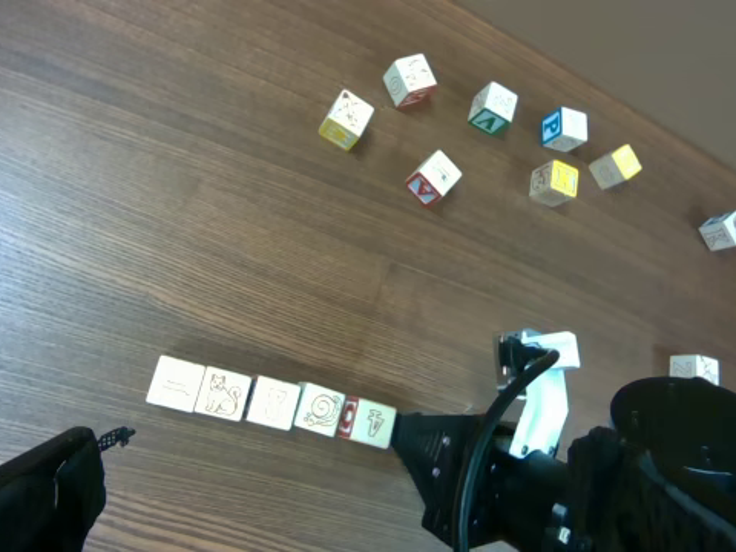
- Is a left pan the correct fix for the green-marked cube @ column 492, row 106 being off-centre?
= no
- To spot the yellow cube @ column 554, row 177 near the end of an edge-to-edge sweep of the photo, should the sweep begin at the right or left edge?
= left
